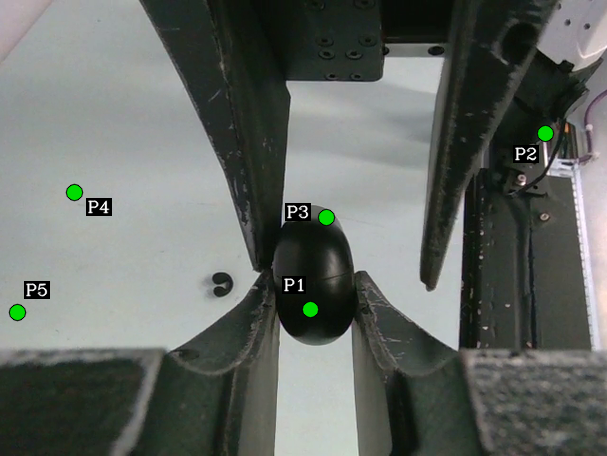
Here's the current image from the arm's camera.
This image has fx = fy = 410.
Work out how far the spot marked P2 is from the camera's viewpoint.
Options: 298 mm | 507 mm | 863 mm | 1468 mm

507 mm

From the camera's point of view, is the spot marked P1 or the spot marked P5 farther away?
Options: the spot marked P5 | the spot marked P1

the spot marked P5

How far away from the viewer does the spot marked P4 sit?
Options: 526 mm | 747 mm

526 mm

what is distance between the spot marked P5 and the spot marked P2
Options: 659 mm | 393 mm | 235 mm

659 mm

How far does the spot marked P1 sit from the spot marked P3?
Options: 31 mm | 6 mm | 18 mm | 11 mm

31 mm

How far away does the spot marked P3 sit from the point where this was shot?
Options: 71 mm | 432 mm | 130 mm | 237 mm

130 mm

